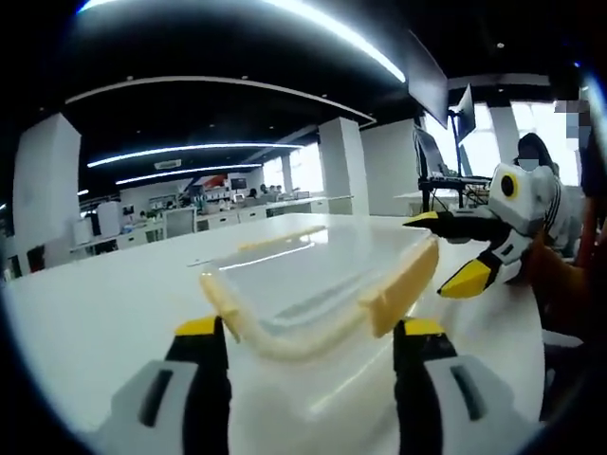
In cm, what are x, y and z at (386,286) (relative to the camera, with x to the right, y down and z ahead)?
(3.8, 2.9, 8.8)

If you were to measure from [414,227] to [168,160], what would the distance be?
21.177 ft

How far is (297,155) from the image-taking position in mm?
5467

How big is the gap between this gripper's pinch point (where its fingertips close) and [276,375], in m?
0.06

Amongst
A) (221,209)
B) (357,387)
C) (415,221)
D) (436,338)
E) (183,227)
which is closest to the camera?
(436,338)

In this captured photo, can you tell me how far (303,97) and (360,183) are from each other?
2.25 m

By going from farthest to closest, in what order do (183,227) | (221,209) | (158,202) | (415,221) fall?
(158,202)
(221,209)
(183,227)
(415,221)

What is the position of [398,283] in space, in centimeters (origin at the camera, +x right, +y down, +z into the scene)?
(4.7, 3.0, 9.3)

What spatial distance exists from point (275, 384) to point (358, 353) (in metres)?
0.07

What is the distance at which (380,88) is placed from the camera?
2.91m

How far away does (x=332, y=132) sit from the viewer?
418.8cm

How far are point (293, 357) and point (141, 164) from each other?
21.276 ft

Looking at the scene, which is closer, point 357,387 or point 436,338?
point 436,338

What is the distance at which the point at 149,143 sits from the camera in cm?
314.8

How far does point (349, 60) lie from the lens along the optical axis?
213.7 cm

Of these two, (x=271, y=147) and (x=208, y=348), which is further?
(x=271, y=147)

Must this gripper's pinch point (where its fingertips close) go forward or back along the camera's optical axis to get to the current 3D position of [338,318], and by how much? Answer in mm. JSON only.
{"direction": "back", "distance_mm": 48}

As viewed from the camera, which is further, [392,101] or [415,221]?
[392,101]

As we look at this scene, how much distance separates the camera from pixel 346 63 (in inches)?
88.07

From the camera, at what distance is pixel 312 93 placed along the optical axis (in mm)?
3046

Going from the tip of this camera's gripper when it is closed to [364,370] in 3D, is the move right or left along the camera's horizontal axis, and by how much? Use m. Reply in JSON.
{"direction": "right", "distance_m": 0.043}

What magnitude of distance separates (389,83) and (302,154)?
3223 mm

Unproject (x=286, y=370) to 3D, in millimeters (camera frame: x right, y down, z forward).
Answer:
(-15, 106, 118)

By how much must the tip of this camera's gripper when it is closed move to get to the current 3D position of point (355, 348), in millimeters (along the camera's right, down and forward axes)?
(40, 47, 10)

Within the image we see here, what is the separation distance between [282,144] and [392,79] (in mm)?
3465

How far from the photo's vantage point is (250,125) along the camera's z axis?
13.056 ft

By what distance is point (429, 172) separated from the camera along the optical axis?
0.69 metres
